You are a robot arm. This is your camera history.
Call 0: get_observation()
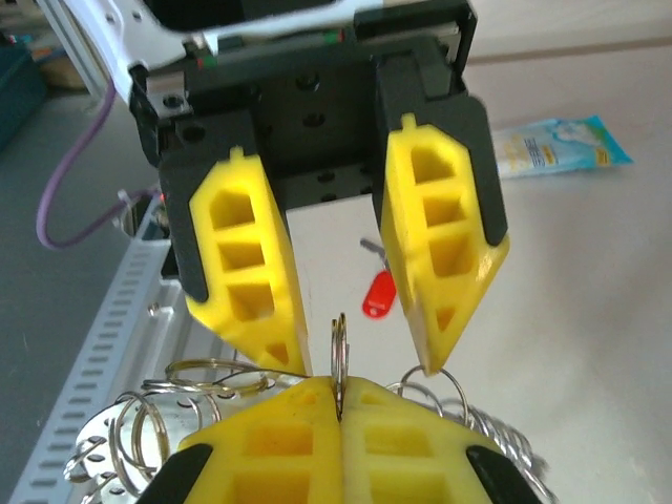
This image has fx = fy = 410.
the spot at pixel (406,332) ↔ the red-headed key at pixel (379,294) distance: 3.8cm
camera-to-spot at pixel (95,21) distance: 30.1cm
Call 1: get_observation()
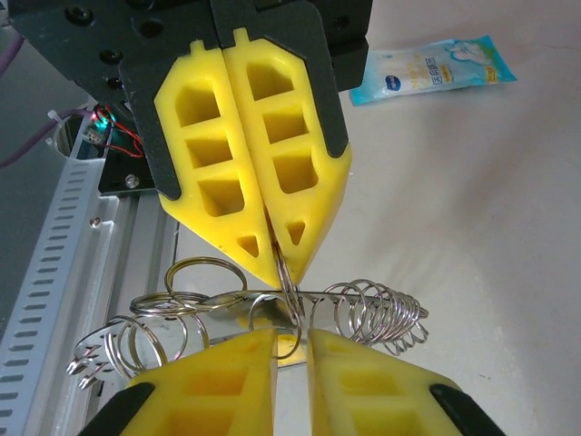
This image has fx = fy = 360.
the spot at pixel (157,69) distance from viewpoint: 9.0cm
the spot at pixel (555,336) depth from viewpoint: 25.5cm
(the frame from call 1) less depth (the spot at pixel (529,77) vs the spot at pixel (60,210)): the spot at pixel (60,210)
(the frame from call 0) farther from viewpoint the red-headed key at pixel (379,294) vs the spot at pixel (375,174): the red-headed key at pixel (379,294)
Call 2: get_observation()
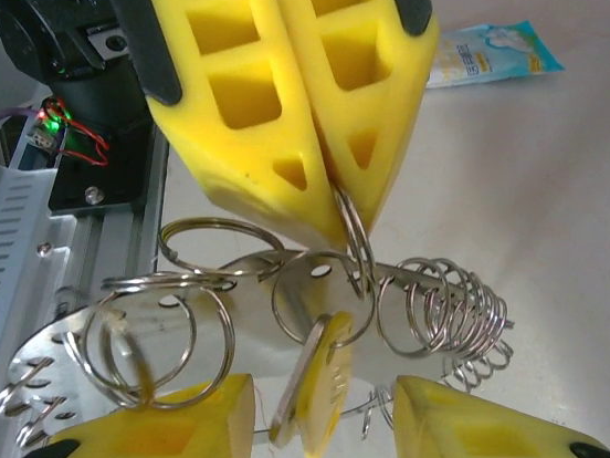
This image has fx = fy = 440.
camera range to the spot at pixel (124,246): 31.1cm
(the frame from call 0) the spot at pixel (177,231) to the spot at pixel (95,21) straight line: 29.2cm
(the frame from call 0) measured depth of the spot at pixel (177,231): 10.3cm
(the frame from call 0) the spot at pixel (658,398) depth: 25.7cm
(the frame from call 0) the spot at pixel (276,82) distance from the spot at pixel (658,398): 29.8cm
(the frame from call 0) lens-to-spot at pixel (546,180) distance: 40.4cm
